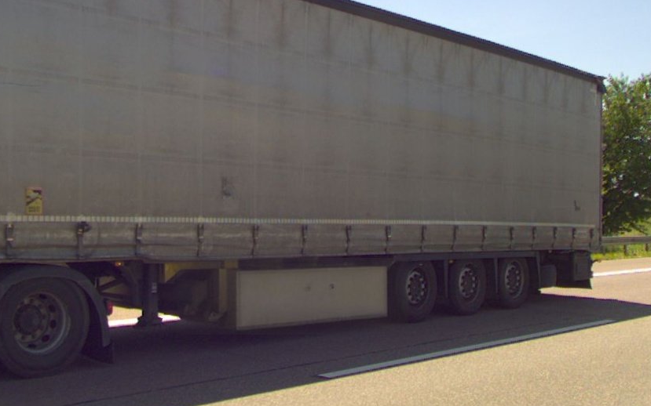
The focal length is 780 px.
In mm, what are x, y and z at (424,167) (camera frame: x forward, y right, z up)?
(11037, 1349, 468)

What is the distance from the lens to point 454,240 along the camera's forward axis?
11488mm

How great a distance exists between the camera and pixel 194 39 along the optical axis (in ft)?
26.4

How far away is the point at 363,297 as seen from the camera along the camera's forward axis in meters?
10.1

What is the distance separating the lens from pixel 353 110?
9918 millimetres

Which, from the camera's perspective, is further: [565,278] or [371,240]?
[565,278]

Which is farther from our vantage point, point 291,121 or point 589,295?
point 589,295

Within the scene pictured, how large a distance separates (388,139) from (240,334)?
10.5 feet

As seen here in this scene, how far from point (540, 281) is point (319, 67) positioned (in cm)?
632

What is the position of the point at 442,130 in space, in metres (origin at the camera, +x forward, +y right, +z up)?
(11.31, 1.62, 0.99)

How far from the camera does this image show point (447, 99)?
11.4 m

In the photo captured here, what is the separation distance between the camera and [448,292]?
1155 centimetres

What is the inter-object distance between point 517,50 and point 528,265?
334 cm

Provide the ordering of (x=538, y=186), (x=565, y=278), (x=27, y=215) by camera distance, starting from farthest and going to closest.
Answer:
(x=565, y=278) > (x=538, y=186) > (x=27, y=215)

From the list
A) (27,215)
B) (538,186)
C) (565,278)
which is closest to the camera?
(27,215)

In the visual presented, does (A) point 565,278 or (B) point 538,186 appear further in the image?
(A) point 565,278

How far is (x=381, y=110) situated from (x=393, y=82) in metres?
0.45

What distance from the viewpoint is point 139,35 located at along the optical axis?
7589 millimetres

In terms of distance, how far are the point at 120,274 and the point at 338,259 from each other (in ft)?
9.53

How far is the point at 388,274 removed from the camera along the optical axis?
10959mm

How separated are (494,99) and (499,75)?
38 centimetres

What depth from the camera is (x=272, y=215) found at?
29.0 feet

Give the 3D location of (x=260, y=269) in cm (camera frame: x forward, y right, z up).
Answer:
(951, -81, -78)
